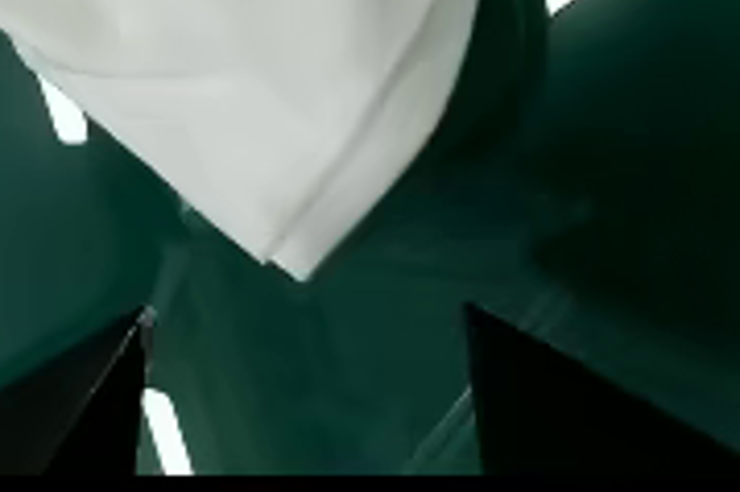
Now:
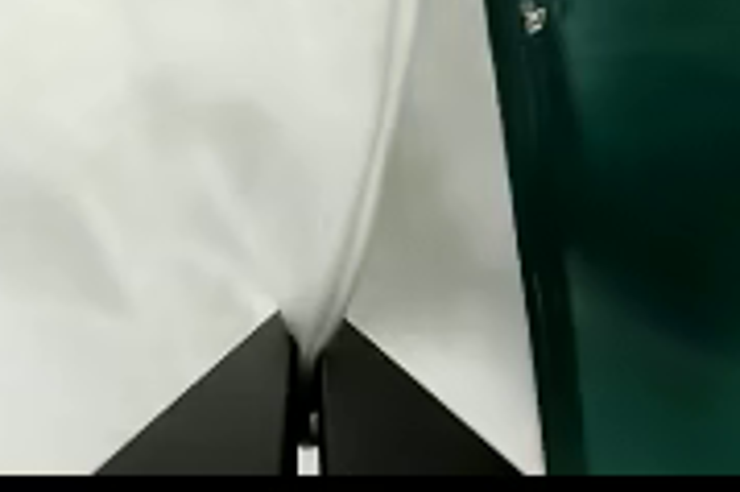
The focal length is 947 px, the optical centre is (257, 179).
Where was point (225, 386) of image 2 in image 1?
on the gripper
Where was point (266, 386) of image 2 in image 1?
on the gripper
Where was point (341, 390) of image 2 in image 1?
on the gripper
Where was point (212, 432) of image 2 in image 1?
on the gripper
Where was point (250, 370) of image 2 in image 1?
on the gripper
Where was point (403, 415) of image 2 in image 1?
on the gripper
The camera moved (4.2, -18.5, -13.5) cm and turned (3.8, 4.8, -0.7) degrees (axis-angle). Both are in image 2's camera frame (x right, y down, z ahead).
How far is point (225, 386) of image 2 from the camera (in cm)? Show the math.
Match in image 1: it moves with the camera, so can't triangulate
Estimated depth ≈ 15.3 cm
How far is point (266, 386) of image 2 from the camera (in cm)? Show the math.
Match in image 1: it moves with the camera, so can't triangulate
Estimated depth ≈ 15.4 cm
